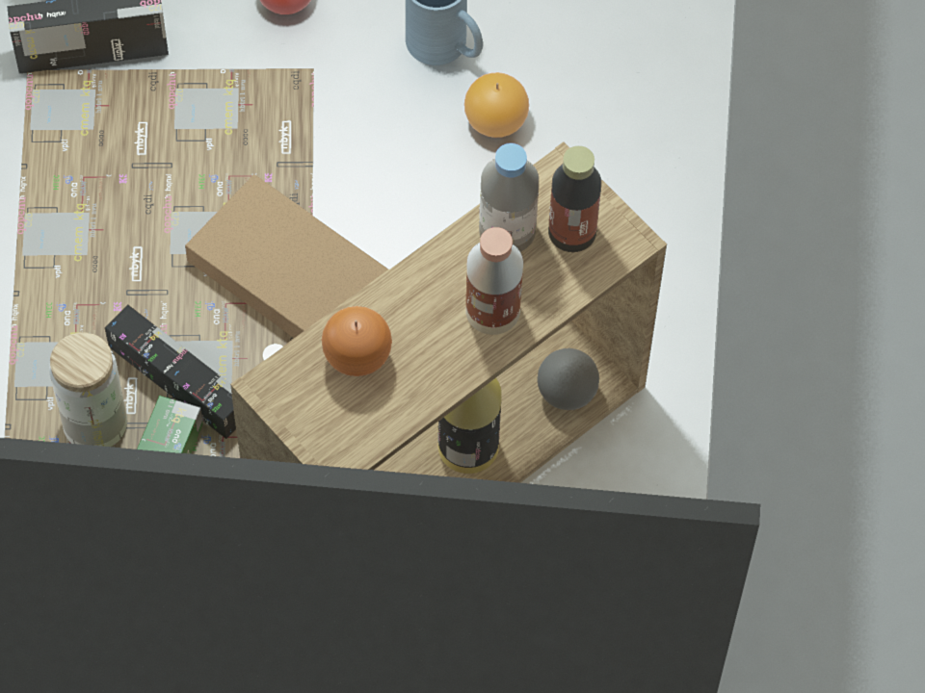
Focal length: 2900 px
(1) Which sits further from the lens, the box at (85, 33) or the bottle at (493, 283)?
Solution: Ranking the bottle at (493, 283) and the box at (85, 33) by depth, the farther comes out as the box.
(2) How far back from the lens is the jar?
Solution: Measured from the camera, the jar is 9.8 feet away.
